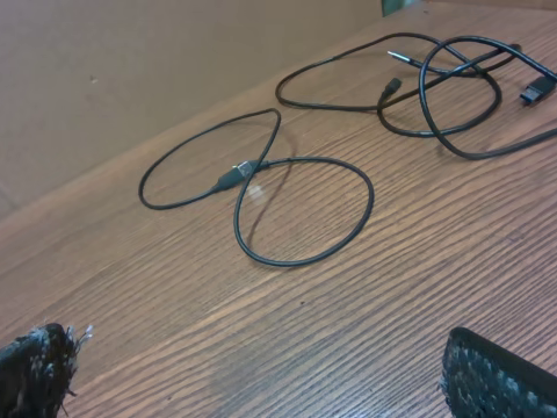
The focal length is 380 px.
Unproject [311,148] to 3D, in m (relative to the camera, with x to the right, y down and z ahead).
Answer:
(0.036, -0.067, 0.415)

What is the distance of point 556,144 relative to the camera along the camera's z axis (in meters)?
0.309

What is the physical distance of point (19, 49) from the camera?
0.461 meters

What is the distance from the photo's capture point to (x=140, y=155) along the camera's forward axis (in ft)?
1.786

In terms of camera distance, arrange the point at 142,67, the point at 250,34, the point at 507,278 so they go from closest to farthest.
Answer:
1. the point at 507,278
2. the point at 142,67
3. the point at 250,34

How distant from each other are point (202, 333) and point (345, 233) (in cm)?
13.5

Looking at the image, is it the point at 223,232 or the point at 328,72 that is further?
the point at 328,72

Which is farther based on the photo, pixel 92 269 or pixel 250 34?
pixel 250 34

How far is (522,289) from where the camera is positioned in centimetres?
22.9

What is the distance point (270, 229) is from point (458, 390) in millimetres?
253

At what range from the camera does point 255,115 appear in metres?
0.511

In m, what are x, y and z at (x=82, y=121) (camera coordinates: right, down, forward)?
(-0.284, -0.127, 0.532)

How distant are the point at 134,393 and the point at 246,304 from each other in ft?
0.322

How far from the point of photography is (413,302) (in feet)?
0.804

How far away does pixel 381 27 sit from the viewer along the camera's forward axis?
24.38 inches

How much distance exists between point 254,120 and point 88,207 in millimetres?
247

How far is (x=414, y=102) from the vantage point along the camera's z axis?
418 millimetres
